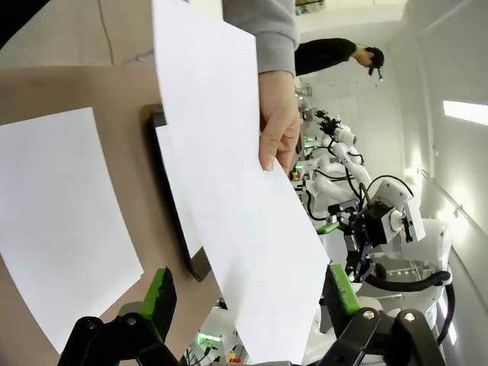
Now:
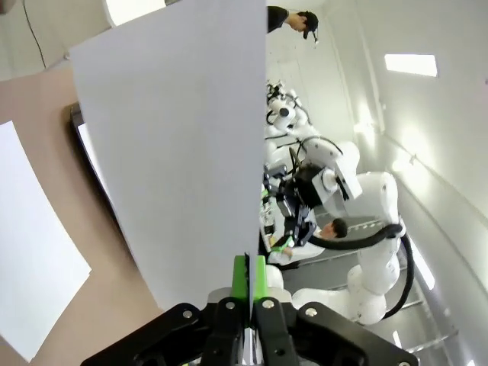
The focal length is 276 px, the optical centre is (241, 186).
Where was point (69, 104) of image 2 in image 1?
[150, 103]
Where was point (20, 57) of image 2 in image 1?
[90, 49]
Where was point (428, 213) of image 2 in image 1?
[463, 266]
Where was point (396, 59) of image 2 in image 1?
[454, 106]
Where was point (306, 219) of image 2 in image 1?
[367, 257]
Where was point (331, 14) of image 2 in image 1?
[394, 53]
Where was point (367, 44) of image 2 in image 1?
[427, 88]
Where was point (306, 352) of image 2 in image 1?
on the gripper
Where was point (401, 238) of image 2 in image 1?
[446, 286]
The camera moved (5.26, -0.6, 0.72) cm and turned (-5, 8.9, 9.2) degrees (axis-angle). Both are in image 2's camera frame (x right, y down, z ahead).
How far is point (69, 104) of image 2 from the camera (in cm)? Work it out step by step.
Match in image 1: (150, 103)
Lens distortion: too large to triangulate
Depth ≈ 45.6 cm
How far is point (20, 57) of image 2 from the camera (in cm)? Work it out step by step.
Match in image 1: (90, 49)
Lens distortion: too large to triangulate
Depth ≈ 104.9 cm
